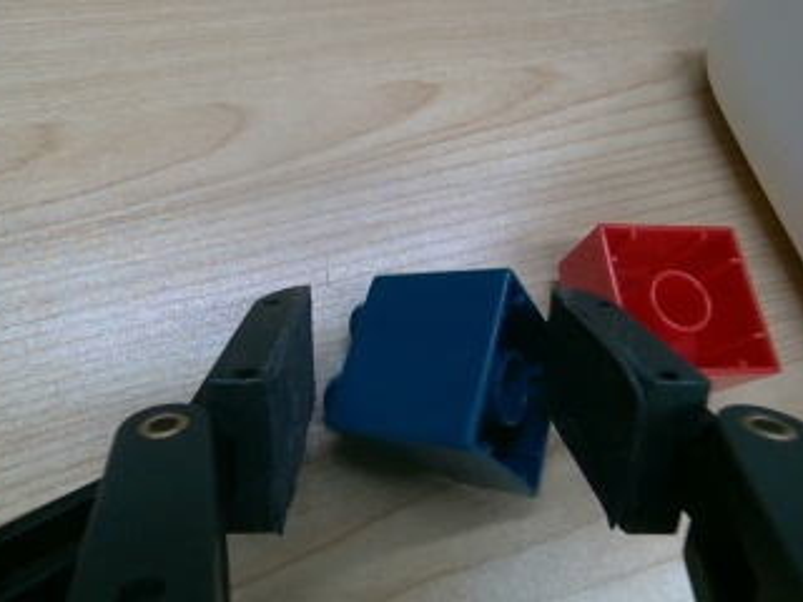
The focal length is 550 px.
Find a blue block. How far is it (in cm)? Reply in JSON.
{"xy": [437, 390], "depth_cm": 9.3}
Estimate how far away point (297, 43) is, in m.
0.142
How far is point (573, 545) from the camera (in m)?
0.107
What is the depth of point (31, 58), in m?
0.129
